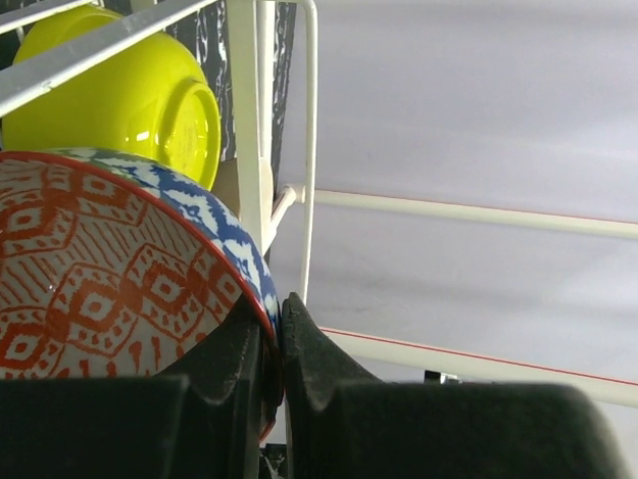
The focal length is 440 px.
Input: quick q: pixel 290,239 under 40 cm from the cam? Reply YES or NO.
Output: NO
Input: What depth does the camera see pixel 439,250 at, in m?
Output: ~0.822 m
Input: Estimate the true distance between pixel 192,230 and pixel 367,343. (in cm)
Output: ~38.5 cm
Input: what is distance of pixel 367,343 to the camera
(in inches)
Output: ~18.2 in
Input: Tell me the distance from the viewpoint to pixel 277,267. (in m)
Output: ~0.870 m
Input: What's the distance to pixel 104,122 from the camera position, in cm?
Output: ~14.6 cm
